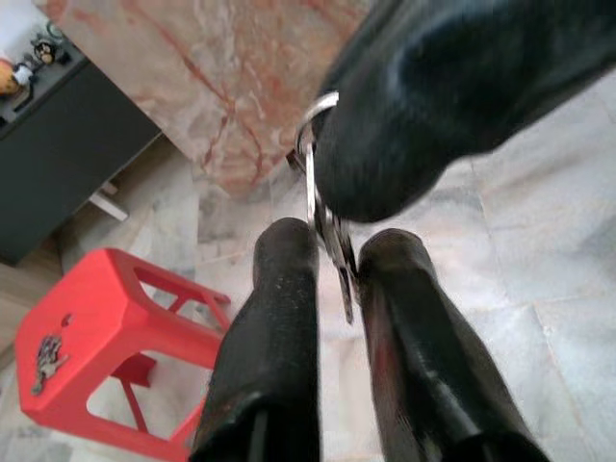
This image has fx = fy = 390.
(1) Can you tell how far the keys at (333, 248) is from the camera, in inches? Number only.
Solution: 3.7
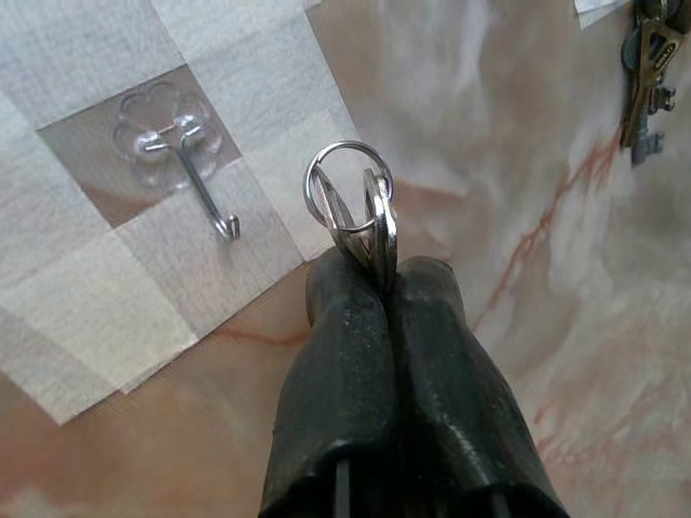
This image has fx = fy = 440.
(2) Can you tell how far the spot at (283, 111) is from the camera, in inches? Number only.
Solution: 4.4
